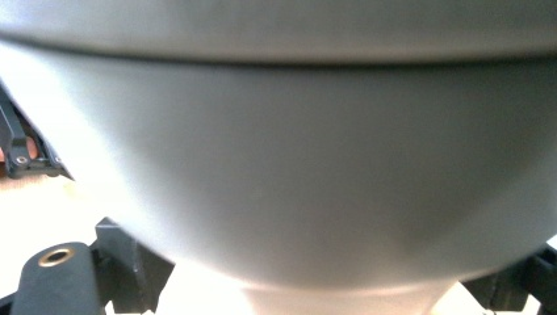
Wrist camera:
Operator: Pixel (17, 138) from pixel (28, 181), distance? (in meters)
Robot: 0.072 m
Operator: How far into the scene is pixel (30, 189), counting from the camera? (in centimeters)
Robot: 25.6 cm
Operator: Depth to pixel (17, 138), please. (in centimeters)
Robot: 21.4 cm
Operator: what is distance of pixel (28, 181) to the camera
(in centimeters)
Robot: 26.4 cm
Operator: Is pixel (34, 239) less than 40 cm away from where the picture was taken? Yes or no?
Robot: Yes
